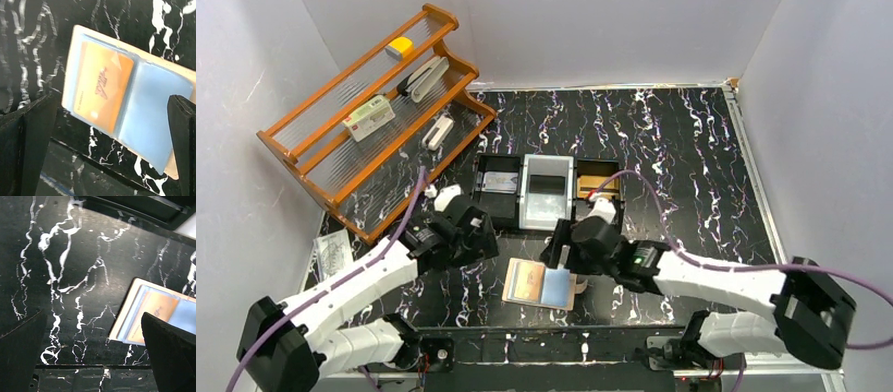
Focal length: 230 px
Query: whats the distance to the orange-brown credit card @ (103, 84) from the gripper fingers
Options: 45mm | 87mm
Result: 87mm
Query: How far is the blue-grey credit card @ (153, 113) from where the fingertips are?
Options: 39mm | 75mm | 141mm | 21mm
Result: 75mm
